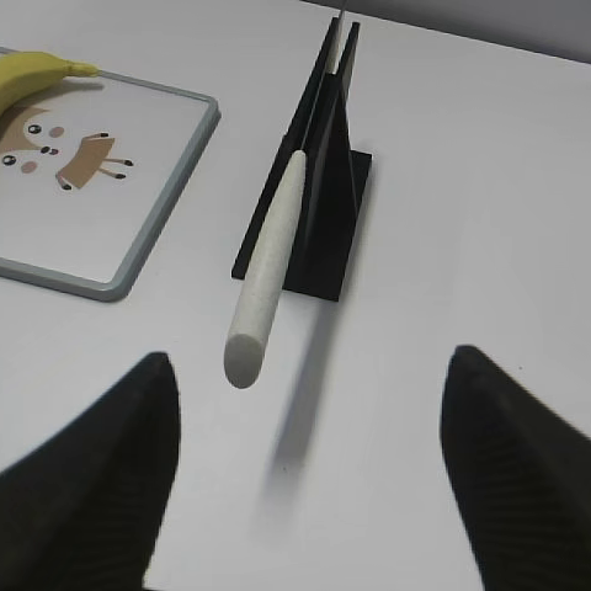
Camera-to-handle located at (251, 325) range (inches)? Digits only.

10.7

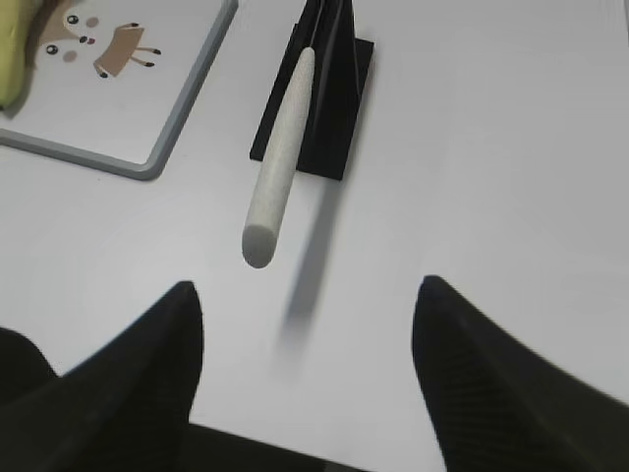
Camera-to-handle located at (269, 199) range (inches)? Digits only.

9.8

